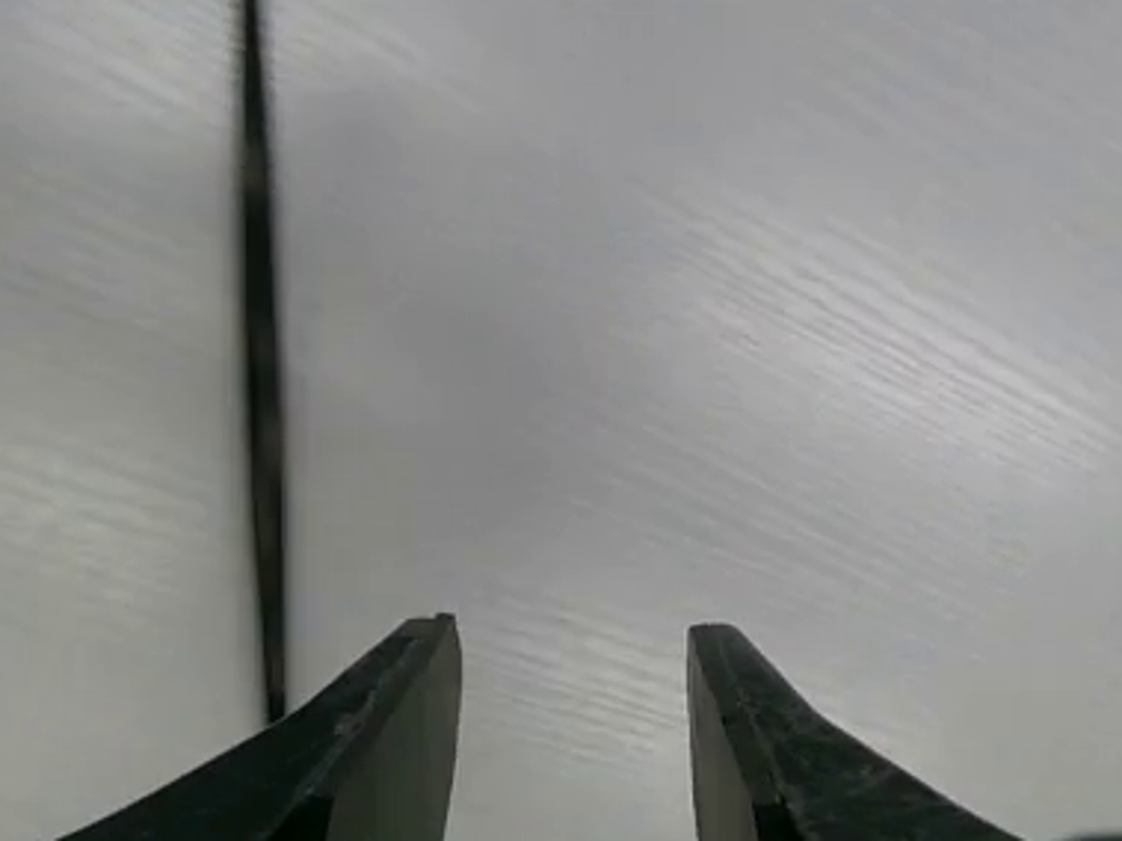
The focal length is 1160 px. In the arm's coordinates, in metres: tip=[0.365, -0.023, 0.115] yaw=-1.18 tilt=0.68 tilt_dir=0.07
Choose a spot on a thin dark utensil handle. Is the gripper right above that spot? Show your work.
Thin dark utensil handle: at (256, 114)
Where the gripper would land: (468, 480)
Offset right in the image ≈ -0.037 m
Offset up in the image ≈ 0.074 m
Image right, in the arm's axes = (cos(yaw), sin(yaw)) = (cos(-1.18), sin(-1.18)) = (0.381, -0.925)
Image up, in the arm's axes = (-sin(yaw), cos(yaw)) = (0.925, 0.381)
Move = offset right × image right + offset up × image up = -0.037 × (0.381, -0.925) + 0.074 × (0.925, 0.381) = (0.054, 0.062) m
Target = tip + move = (0.365, -0.023) + (0.054, 0.062) = (0.419, 0.039) m
Length of the move = √(0.054² + 0.062²) = 0.082 m
Lined up (within 0.02 m)? 0.082 ≥ 0.02, so no
